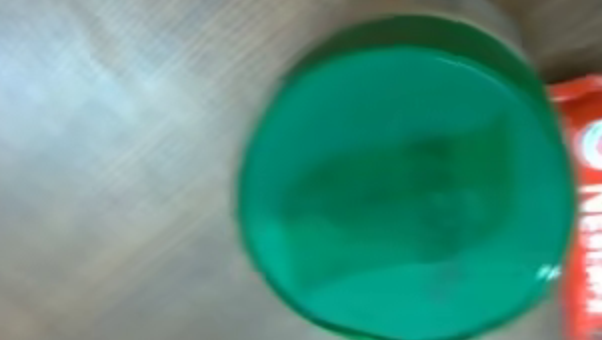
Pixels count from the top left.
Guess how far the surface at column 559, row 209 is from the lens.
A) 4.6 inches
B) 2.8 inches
A
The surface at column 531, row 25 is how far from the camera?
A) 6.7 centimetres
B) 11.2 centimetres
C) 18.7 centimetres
C
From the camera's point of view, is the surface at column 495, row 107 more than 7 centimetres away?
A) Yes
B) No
A
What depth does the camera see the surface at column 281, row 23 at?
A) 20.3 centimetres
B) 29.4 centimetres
A
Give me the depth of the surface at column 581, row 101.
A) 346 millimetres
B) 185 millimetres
B
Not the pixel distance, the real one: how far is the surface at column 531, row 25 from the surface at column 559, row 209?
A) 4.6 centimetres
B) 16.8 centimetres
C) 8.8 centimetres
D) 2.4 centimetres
C
